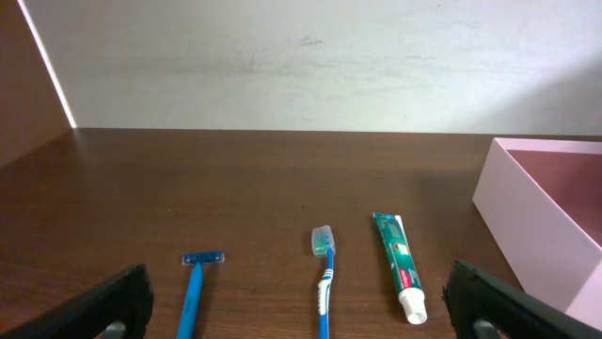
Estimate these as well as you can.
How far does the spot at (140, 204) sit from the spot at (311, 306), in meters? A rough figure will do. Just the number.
0.28
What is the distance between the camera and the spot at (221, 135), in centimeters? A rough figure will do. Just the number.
62
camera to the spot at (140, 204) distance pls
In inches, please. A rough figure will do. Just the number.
16
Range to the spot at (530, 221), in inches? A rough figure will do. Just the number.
11
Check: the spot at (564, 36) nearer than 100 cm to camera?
Yes.
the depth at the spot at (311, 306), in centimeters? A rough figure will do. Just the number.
28
